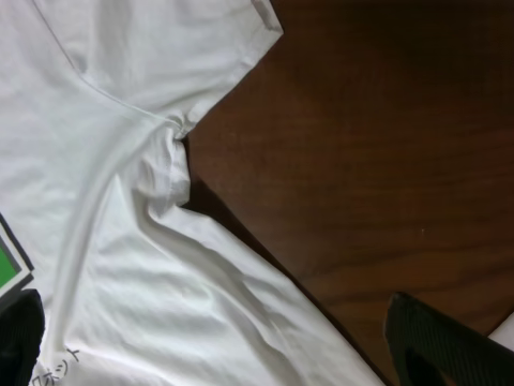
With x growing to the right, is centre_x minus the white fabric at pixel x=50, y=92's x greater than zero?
Yes.

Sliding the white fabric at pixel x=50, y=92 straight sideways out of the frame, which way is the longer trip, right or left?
Right.

